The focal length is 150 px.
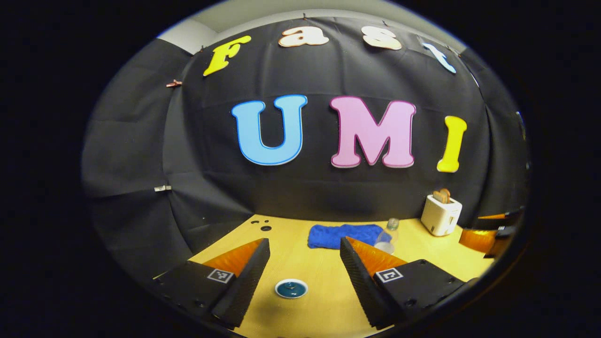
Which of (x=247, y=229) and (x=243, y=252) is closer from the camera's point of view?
(x=243, y=252)

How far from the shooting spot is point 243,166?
0.67 metres

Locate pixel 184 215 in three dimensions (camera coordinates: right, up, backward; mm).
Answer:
(-663, -269, -636)

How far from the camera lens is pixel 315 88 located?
0.50 m

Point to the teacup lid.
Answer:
(291,288)

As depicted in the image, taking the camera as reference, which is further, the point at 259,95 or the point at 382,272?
the point at 259,95

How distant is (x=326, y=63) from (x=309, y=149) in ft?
1.42

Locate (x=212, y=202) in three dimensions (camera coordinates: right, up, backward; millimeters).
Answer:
(-502, -184, -738)

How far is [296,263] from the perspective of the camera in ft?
1.38

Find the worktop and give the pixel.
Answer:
[324, 310]

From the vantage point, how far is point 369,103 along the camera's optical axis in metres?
0.47

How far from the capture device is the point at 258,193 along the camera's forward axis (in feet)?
2.34

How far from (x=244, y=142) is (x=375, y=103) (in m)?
0.57

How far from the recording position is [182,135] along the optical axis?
2.064ft

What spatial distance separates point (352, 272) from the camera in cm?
9.4

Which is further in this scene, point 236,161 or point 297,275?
point 236,161

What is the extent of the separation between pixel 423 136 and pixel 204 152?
1039 mm

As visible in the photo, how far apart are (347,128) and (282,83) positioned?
0.34 meters

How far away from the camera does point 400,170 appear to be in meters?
0.53
